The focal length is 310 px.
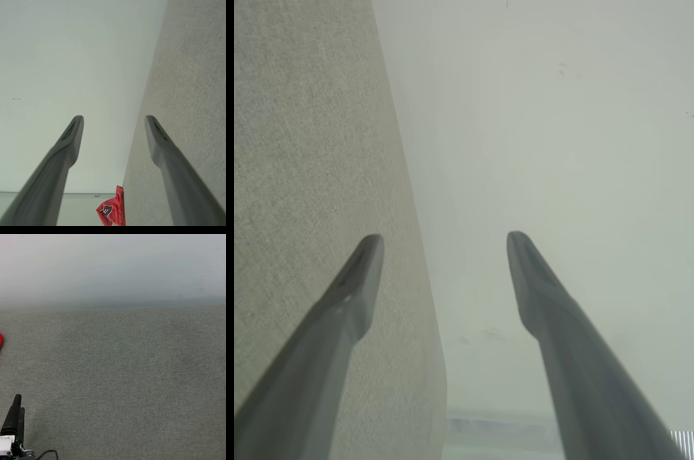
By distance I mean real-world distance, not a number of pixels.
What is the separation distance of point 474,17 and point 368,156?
38.3 cm

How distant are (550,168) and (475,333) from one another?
1.783 feet

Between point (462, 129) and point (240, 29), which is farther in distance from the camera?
point (462, 129)

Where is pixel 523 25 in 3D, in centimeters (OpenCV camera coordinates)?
(9.6, -33.4, 49.7)

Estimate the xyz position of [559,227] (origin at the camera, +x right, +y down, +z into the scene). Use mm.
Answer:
(212, -5, 699)

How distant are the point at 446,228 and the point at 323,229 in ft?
1.77

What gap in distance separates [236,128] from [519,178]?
558 mm

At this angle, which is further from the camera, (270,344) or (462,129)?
(462,129)

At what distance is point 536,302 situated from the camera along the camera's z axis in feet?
0.26

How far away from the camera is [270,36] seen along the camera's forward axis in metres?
0.15

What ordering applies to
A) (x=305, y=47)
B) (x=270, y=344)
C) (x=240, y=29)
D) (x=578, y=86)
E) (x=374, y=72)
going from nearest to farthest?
(x=240, y=29), (x=270, y=344), (x=305, y=47), (x=374, y=72), (x=578, y=86)

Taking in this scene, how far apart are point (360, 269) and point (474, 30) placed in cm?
54.5

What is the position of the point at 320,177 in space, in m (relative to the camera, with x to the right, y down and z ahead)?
(-0.091, -0.033, 0.193)

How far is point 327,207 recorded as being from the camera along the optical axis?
7.95 inches

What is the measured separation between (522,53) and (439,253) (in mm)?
471

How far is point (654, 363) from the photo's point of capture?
0.91 meters

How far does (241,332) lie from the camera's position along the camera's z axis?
0.463 ft

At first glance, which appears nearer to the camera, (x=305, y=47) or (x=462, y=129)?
(x=305, y=47)

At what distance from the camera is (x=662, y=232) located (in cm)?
67.5

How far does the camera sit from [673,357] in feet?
2.90

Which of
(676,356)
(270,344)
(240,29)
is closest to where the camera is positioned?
(240,29)

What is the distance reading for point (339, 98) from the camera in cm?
21.9

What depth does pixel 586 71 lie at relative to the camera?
0.52 meters
